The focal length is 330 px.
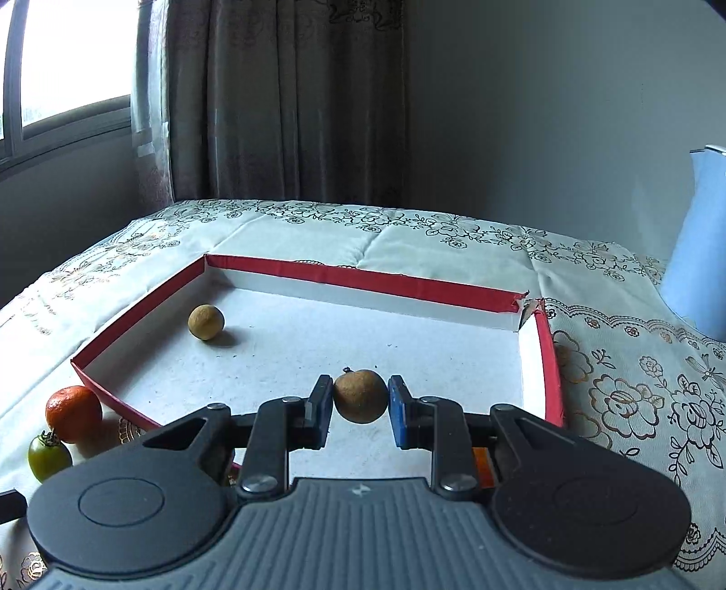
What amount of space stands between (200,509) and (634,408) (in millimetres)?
278

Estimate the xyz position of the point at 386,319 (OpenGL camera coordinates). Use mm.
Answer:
(23, -14, -284)

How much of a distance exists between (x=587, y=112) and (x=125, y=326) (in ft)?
3.641

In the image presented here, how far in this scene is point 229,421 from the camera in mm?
85

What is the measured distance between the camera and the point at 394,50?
977 mm

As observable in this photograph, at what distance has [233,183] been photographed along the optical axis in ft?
2.418

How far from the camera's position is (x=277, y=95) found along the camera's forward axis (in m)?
0.738

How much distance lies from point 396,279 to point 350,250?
13.7 centimetres

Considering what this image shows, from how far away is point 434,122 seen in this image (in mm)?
1054

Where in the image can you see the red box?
(363,278)

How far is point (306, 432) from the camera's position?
89 millimetres

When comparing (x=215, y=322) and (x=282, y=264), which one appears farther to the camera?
(x=282, y=264)

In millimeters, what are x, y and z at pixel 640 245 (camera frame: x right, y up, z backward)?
(800, 163, -712)

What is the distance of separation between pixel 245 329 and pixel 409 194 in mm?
1102

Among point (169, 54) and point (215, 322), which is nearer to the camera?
point (215, 322)

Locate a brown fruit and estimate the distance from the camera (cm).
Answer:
[360, 396], 12.9 cm

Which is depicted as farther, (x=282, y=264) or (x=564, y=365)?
(x=282, y=264)

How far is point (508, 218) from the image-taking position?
3.328 feet

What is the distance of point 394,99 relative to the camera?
1074 mm
